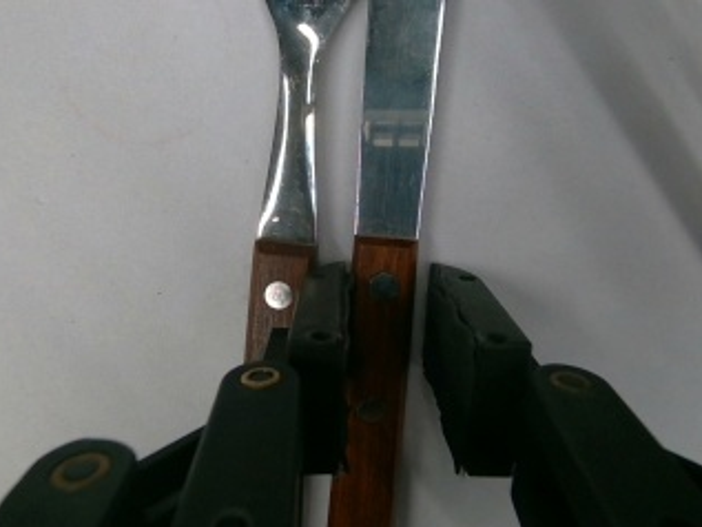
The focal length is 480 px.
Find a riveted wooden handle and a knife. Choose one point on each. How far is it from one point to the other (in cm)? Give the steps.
Riveted wooden handle: pixel (386, 257), depth ≈ 8.5 cm
Knife: pixel (395, 120), depth ≈ 8.3 cm
Gap in the image plane ≈ 2.4 cm
Depth gap = 8.5 − 8.3 = 0.2 cm
Straight-line distance = √(gap in the image plane² + depth gap²) = √(2.4² + 0.2²) = 2.4 cm
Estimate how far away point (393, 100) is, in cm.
8.3
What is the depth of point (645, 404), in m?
0.106
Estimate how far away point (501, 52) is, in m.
0.096
